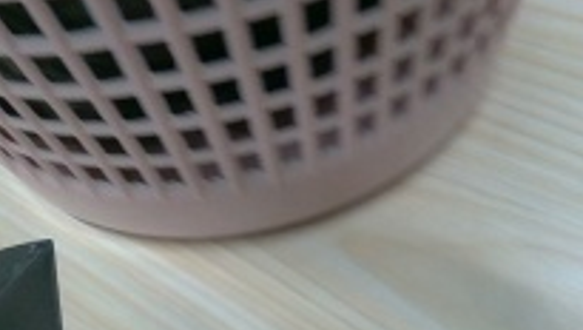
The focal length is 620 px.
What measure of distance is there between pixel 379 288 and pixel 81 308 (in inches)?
3.26

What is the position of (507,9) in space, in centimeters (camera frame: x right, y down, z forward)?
(5.5, -3.9, 16.3)

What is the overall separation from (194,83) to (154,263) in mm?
72

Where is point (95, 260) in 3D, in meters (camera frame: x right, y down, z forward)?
(-0.058, 0.028, 0.179)

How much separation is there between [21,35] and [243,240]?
85mm

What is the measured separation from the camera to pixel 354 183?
0.163m

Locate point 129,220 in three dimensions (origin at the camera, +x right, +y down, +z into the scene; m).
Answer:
(-0.044, 0.015, 0.167)

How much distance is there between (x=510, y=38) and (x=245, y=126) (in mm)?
117

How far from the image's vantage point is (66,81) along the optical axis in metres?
0.121

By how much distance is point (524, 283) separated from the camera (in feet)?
0.509

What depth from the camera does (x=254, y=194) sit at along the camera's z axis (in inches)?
6.03

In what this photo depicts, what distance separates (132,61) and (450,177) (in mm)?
101

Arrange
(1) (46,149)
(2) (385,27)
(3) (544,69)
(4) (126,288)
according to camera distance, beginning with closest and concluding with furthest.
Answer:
(2) (385,27)
(1) (46,149)
(4) (126,288)
(3) (544,69)

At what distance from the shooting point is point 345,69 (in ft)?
0.421

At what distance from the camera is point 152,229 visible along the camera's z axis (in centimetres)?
16.9

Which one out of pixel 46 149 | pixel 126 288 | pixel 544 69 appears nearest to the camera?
pixel 46 149

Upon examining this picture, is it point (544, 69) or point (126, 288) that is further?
point (544, 69)

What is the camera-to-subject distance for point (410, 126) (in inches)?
6.19

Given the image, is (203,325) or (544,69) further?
(544,69)

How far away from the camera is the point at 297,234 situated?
17.5 centimetres

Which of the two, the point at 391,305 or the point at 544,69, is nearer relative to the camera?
the point at 391,305

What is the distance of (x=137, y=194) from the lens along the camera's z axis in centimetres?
15.4
